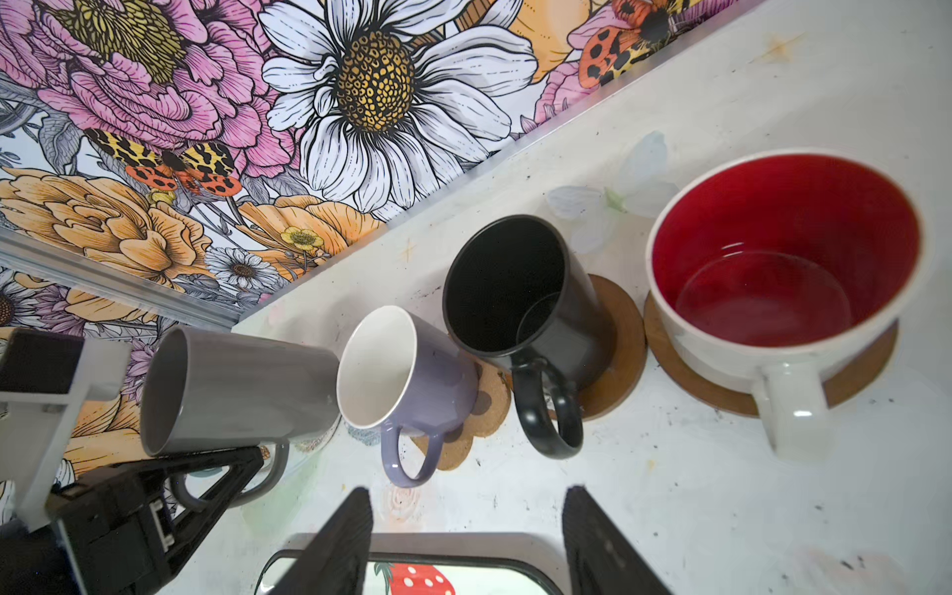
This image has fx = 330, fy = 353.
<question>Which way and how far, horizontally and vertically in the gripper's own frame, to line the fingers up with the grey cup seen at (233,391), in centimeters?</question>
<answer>15.6 centimeters to the left and 5.8 centimeters down</answer>
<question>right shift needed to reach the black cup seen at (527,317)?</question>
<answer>Yep</answer>
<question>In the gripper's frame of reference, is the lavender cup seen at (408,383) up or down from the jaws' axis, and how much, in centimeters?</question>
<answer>5.1 centimeters down</answer>
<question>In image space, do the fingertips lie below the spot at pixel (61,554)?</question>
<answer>Nope</answer>
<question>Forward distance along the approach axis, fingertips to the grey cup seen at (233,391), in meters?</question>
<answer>0.121 meters</answer>
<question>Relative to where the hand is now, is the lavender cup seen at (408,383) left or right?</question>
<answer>Left</answer>
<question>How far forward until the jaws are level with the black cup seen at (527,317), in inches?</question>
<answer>7.1 inches</answer>
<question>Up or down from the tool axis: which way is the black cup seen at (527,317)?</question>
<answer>Down</answer>
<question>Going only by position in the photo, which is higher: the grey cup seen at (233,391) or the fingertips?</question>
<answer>The grey cup seen at (233,391)</answer>
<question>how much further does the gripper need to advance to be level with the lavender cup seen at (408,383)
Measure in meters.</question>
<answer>0.119 meters</answer>
